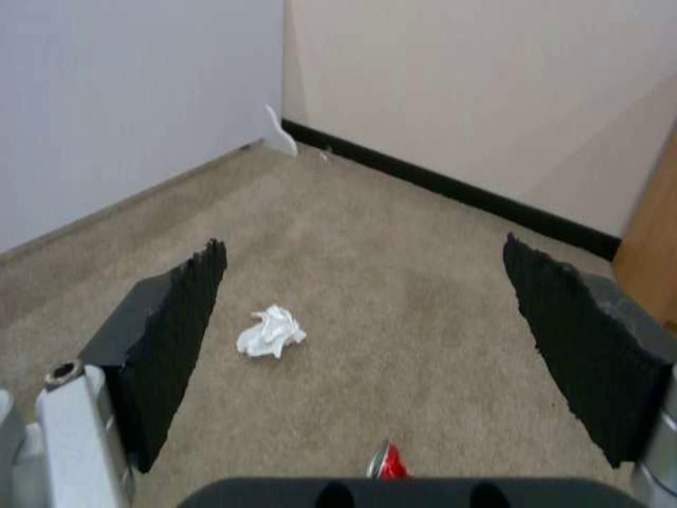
1. How far into the scene is the surface at (265, 97), counting from the camera?
[A] 55.9 cm
[B] 120.8 cm
[C] 260.7 cm
B
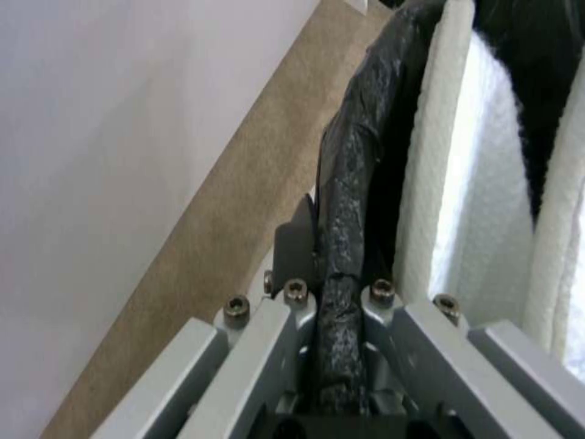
2. How far into the scene is the surface at (64, 319), counting from the camera?
[A] 36.2 cm
[B] 56.3 cm
[C] 23.3 cm
[D] 87.6 cm
A
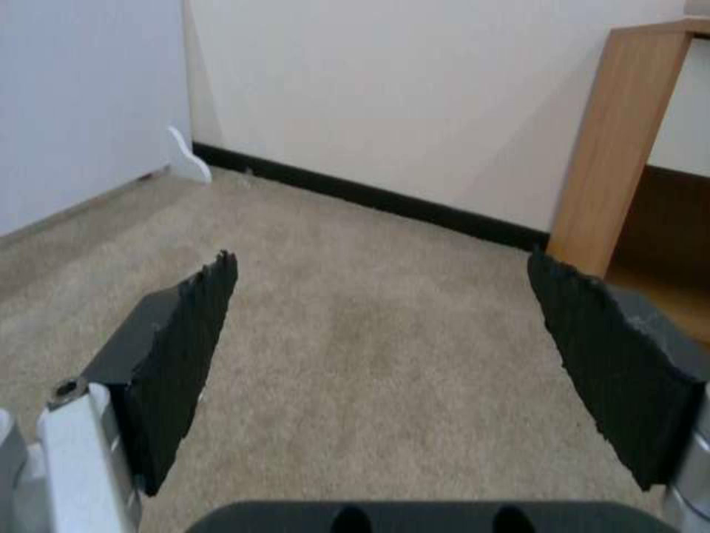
3. How far into the scene is the surface at (260, 334), counting from the camera?
[A] 63.0 cm
[B] 112.5 cm
A
